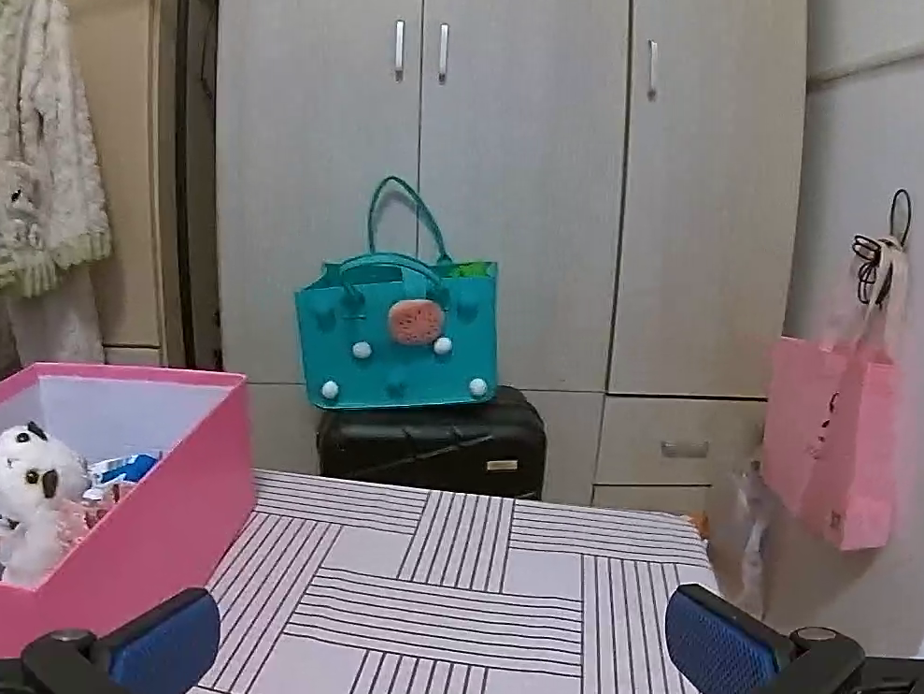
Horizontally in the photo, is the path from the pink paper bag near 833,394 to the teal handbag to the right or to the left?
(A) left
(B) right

(A) left

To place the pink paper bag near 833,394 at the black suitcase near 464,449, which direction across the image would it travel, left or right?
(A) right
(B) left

(B) left

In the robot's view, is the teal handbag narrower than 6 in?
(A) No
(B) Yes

(A) No

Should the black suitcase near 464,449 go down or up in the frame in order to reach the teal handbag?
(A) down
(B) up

(B) up

